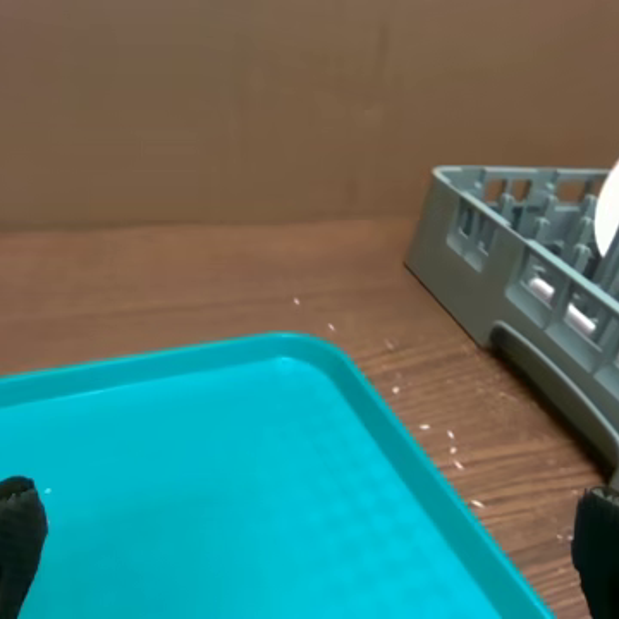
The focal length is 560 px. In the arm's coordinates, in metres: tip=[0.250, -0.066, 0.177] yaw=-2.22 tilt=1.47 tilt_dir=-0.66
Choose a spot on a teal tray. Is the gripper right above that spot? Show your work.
Teal tray: at (250, 499)
Where the gripper would land: below the picture
Gap right in the picture ≈ -0.010 m
Gap up in the picture ≈ 0.151 m
Picture right, in the arm's axes = (cos(yaw), sin(yaw)) = (cos(-2.22), sin(-2.22)) = (-0.605, -0.797)
Picture up, in the arm's axes = (-sin(yaw), cos(yaw)) = (0.797, -0.605)
Move = gap right · picture right + gap up · picture up = -0.010 · (-0.605, -0.797) + 0.151 · (0.797, -0.605) = (0.126, -0.083) m
Target = tip + move = (0.250, -0.066) + (0.126, -0.083) = (0.376, -0.149) m
Length of the move = √(0.126² + (-0.083)²) = 0.151 m
Lined up (within 0.02 m)? 0.151 ≥ 0.02, so no
